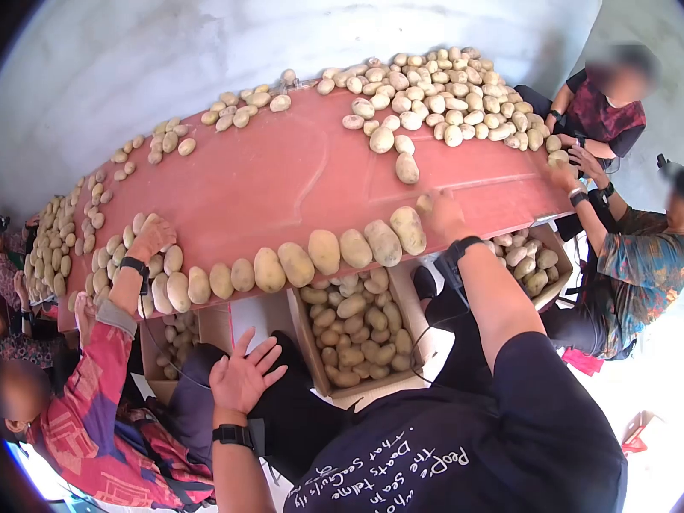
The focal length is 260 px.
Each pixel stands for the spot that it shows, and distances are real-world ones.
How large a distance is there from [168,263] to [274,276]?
0.956 feet

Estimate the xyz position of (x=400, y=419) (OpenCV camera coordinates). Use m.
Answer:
(0.070, 0.208, 0.283)

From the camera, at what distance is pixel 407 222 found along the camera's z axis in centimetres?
53.3

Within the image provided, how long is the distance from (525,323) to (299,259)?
0.420 metres

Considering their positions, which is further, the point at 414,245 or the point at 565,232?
the point at 565,232

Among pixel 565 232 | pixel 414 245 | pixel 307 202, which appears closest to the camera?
pixel 414 245

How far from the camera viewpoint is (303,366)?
769 millimetres

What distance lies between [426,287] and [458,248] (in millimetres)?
459

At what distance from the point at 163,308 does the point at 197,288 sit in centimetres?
12.2

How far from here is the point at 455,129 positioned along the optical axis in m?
0.647

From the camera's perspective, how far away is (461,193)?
0.628 m

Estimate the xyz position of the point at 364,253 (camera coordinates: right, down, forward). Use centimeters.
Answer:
(4.6, -0.7, 52.9)

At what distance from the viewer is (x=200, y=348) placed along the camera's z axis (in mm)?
529

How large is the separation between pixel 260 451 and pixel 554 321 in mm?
671

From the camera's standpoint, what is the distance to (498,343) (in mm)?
303

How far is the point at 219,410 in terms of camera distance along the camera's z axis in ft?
1.144

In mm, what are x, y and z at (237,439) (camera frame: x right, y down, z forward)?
(-171, 290, 319)

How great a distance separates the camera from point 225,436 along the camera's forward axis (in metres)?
0.318

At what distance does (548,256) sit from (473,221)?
409 millimetres

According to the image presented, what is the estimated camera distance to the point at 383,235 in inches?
20.56

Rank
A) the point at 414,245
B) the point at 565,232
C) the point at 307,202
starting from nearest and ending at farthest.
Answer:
the point at 414,245 < the point at 307,202 < the point at 565,232
